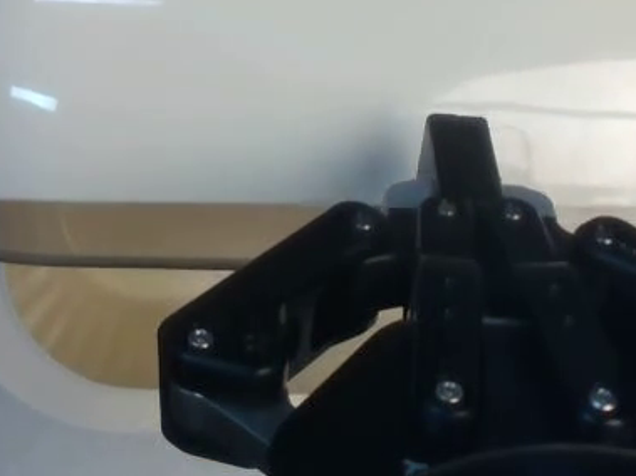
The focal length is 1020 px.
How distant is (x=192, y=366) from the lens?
0.532 feet

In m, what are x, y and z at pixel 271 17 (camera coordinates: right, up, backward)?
(-0.013, 0.059, -0.279)

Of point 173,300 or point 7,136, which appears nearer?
point 7,136

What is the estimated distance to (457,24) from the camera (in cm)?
28.2

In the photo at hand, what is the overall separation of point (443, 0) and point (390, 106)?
0.031 meters

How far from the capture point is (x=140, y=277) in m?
0.555

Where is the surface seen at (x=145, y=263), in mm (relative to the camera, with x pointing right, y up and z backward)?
(-48, -7, -285)

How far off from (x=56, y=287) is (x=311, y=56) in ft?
0.871

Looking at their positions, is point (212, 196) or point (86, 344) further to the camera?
point (86, 344)

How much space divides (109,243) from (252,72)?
61 mm

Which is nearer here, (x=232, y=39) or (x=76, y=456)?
(x=232, y=39)

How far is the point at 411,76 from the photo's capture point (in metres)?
0.283

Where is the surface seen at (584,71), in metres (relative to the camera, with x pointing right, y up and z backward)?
(0.073, 0.045, -0.287)

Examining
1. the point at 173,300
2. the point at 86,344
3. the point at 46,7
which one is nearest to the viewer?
the point at 46,7

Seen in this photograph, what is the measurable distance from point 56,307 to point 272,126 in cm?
23.6

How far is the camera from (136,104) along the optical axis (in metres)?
0.280

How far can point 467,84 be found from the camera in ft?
0.933

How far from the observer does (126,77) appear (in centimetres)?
28.0

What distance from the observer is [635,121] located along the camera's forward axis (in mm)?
289

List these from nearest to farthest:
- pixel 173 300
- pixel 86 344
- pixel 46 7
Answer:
pixel 46 7 < pixel 86 344 < pixel 173 300

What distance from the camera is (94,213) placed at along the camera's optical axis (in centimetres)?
28.2

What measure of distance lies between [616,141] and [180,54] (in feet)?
0.403

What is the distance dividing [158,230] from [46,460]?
0.340 metres
